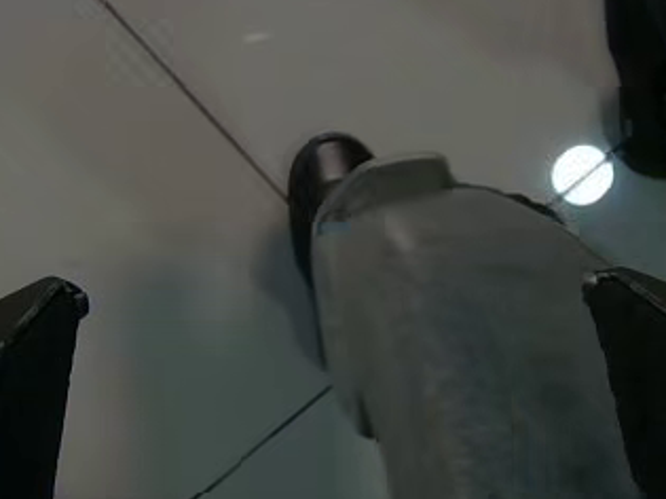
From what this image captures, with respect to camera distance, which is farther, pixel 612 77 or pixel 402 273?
pixel 612 77

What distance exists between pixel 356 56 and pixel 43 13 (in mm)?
217

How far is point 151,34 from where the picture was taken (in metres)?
0.574

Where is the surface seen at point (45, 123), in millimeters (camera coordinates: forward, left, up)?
(581, 201, 88)

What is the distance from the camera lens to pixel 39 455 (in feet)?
0.307

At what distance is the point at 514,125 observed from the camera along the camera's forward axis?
0.621 metres

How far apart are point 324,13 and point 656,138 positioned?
244mm

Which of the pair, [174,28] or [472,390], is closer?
[472,390]

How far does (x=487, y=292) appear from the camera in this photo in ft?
0.610

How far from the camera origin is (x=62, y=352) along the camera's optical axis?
4.07 inches

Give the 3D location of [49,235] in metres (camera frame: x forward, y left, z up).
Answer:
(0.598, 0.202, 0.009)

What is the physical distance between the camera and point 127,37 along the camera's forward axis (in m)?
0.572

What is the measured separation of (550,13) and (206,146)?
25.9cm

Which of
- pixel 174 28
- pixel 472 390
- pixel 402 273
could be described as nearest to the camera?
pixel 472 390

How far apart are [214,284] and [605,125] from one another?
30.4 cm

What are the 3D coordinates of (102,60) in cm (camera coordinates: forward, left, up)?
(57.3, 15.8, 13.0)

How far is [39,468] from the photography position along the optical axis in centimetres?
9.4

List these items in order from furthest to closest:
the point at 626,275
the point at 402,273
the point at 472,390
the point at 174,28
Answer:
the point at 174,28
the point at 402,273
the point at 472,390
the point at 626,275

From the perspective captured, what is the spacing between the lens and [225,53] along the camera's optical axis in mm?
583

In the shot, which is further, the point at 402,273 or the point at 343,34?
the point at 343,34

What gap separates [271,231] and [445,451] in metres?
0.477

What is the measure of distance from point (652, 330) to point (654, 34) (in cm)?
54.1

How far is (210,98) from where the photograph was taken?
58.7 centimetres
